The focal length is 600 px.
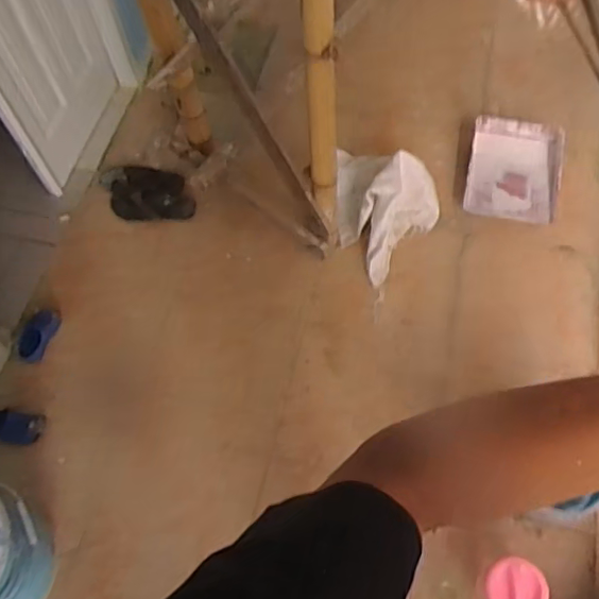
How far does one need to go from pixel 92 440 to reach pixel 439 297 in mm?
1055

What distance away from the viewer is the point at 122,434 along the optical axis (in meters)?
1.612

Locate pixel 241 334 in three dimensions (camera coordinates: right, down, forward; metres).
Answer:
(-0.168, 0.100, 1.759)

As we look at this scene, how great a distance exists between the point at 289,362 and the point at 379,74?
110.0 centimetres

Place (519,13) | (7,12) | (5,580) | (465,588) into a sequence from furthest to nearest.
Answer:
1. (519,13)
2. (7,12)
3. (465,588)
4. (5,580)

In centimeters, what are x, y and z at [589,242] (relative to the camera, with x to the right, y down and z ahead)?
(87.7, -17.2, 182.5)

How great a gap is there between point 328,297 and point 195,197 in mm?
551

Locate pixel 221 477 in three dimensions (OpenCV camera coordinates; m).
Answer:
(-0.198, 0.452, 1.536)

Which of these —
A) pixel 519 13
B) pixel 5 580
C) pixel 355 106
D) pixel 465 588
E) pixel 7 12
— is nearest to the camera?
pixel 5 580

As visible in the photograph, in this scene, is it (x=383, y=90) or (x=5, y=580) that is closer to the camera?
(x=5, y=580)

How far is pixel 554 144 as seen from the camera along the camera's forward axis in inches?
76.34

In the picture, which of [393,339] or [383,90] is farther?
[383,90]

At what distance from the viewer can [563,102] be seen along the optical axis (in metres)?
2.111

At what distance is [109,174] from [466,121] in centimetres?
121.3

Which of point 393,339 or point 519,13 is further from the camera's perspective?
point 519,13

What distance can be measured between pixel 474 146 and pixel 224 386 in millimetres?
1098

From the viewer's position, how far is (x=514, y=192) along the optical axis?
191.6cm

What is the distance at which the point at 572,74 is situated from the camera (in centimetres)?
217.1

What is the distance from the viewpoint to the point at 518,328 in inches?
68.77

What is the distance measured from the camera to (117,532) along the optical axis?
1450 millimetres

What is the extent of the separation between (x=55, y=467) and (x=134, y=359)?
34.3cm

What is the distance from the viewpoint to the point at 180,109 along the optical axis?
1.791m

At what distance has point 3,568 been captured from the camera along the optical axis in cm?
117.1
